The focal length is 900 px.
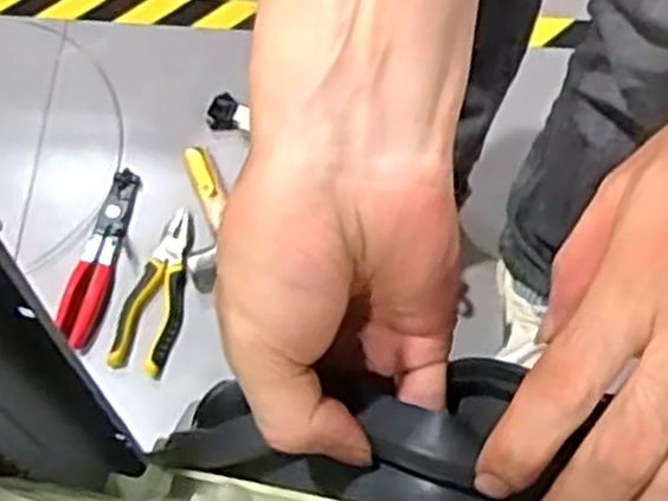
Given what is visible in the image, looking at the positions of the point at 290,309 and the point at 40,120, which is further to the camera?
the point at 40,120

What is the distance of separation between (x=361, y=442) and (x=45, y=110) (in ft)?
2.966

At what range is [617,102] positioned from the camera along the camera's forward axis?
2.299 feet

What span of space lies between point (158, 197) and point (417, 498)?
80.7cm

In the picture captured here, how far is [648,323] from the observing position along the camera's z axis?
240 millimetres

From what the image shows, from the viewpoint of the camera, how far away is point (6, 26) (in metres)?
1.104

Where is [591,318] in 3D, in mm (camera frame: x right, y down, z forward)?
(69, 18, 242)

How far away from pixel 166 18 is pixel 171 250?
33.7cm

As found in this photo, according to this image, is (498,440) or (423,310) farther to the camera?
(423,310)

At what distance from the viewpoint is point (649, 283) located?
24.2 centimetres

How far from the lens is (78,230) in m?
1.013

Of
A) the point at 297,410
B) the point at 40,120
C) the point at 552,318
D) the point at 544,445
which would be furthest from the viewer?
the point at 40,120

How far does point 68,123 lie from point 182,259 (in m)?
0.237

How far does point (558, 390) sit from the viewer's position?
0.236 meters

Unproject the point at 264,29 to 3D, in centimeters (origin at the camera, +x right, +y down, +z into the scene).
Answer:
(-2.0, -6.4, 26.1)

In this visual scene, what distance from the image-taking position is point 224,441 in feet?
1.024

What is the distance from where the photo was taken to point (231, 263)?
0.837 feet

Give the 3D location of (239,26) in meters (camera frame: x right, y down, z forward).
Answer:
(-0.120, -0.285, 1.140)

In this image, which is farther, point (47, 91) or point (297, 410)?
point (47, 91)

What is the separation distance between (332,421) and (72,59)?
3.123 ft

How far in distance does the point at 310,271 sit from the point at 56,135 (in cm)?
89.1

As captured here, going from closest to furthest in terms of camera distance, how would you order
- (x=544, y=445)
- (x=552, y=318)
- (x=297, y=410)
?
(x=544, y=445) < (x=297, y=410) < (x=552, y=318)

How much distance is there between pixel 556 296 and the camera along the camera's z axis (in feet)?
0.970
